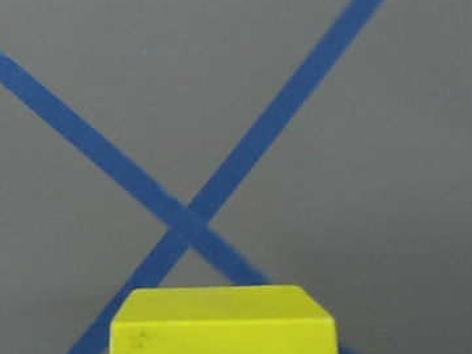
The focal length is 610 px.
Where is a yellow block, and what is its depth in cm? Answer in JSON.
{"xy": [228, 341], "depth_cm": 14.2}
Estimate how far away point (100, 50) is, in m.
0.244
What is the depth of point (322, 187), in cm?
23.1
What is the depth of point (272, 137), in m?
0.235
